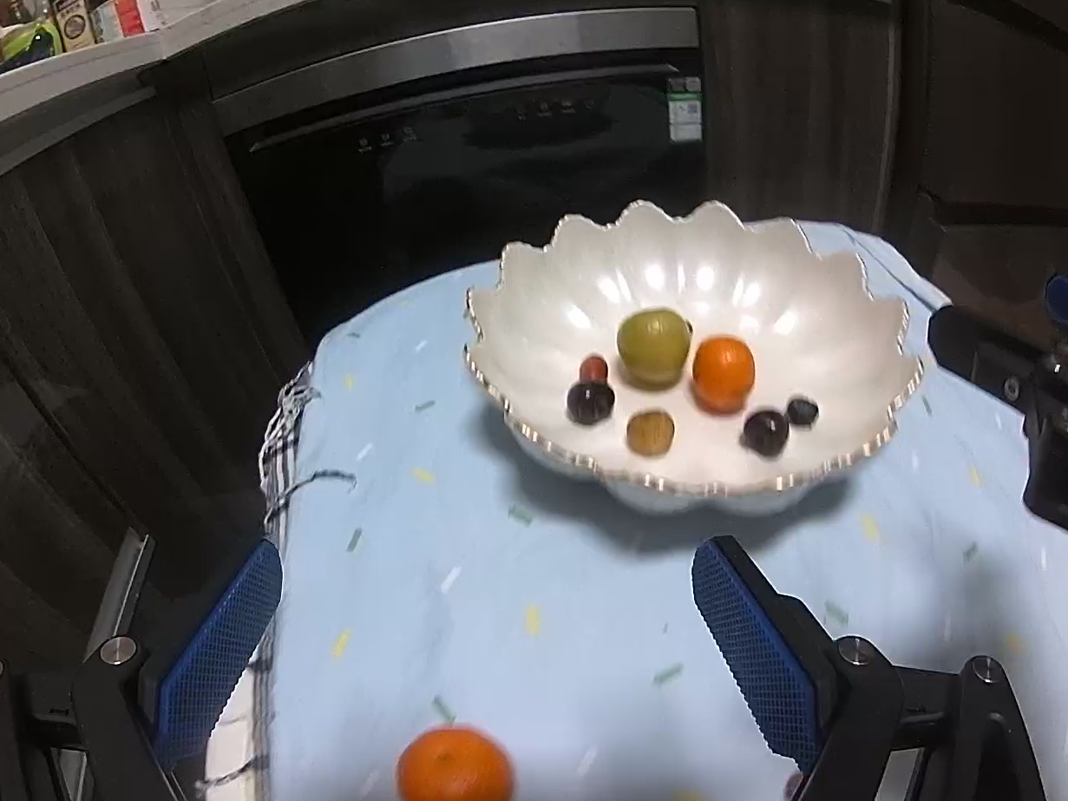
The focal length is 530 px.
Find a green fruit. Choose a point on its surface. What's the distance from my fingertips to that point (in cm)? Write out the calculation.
Where the fingertips would meet: at (485, 530), depth ≈ 13.1 cm
Green fruit: at (654, 339), depth ≈ 30.5 cm
Ahead = object depth - fingertip depth = 30.5 - 13.1 = 17.4 cm
Right of the fingertips ≈ 10.0 cm
Down from the fingertips ≈ -6.5 cm
Distance = sqrt(ahead^2 + right^2 + down^2) = sqrt(17.4^2 + 10.0^2 + (-6.5)^2) = 21.1 cm
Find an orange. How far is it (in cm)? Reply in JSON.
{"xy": [451, 774], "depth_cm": 15.6}
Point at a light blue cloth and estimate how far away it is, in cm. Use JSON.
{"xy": [485, 587], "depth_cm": 25.1}
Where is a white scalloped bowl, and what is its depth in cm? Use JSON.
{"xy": [822, 339], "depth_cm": 31.2}
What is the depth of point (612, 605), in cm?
23.3
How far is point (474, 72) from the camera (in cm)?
51.2
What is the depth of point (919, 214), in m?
0.547
